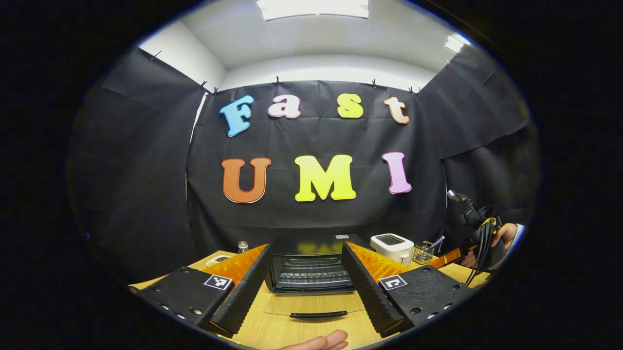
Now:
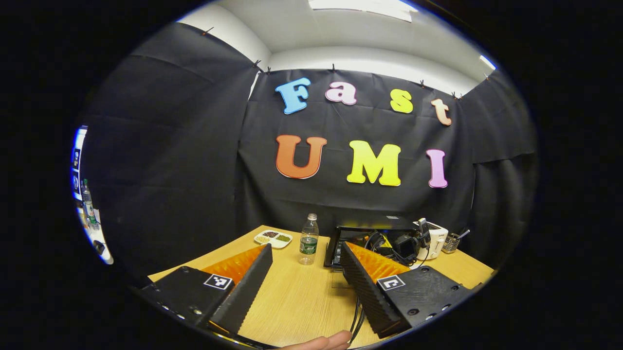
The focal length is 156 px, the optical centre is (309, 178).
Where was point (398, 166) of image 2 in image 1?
[351, 176]
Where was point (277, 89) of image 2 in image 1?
[221, 111]
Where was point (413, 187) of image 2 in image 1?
[371, 196]
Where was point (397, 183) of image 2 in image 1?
[352, 195]
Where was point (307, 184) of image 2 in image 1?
[255, 208]
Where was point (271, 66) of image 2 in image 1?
[220, 86]
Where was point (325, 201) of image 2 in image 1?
[276, 223]
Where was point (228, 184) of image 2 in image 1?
[182, 213]
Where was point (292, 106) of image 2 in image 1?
[236, 127]
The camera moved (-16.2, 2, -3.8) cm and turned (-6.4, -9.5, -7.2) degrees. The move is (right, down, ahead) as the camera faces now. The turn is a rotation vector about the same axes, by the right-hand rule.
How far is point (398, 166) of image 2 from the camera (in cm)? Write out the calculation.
Match in image 1: (351, 176)
Lens distortion: too large to triangulate
Depth by eye ~ 81.6 cm
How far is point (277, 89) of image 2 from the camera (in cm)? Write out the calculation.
Match in image 1: (221, 111)
Lens distortion: too large to triangulate
Depth by eye ~ 96.3 cm
